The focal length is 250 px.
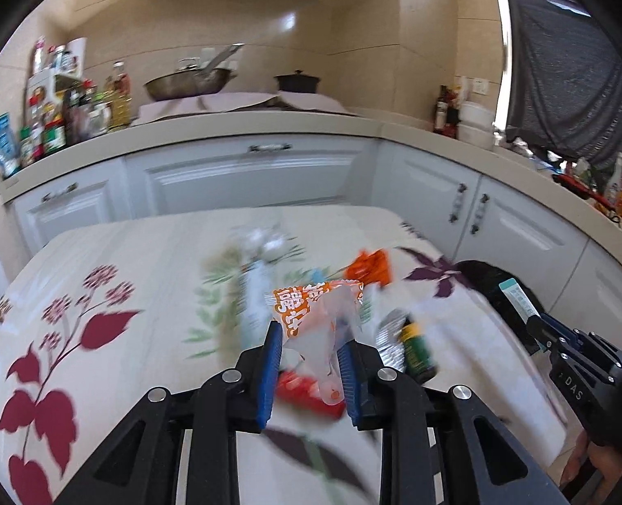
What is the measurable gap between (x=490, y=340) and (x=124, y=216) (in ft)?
2.54

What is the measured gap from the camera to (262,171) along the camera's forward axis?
0.67 metres

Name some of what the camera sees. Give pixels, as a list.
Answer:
- clear orange wrapper [319, 310]

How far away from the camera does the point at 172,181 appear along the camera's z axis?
0.56 meters

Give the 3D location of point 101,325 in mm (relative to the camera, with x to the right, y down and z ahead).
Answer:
(-224, 74, 188)

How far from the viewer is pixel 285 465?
0.385 ft

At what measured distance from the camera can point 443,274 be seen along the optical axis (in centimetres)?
31.6

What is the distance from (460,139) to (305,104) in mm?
693

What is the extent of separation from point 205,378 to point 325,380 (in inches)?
4.30

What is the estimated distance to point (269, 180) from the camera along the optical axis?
0.70 meters

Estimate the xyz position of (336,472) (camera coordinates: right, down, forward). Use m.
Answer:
(0.018, 0.142, 0.115)

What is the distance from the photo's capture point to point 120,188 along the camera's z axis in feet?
1.57

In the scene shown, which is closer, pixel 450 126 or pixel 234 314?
pixel 234 314

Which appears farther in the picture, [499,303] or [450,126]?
[450,126]

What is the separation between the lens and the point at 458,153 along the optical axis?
1.814ft

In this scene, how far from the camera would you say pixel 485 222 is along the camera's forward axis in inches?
21.83

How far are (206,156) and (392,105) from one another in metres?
0.73

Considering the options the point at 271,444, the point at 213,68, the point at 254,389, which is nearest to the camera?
the point at 254,389
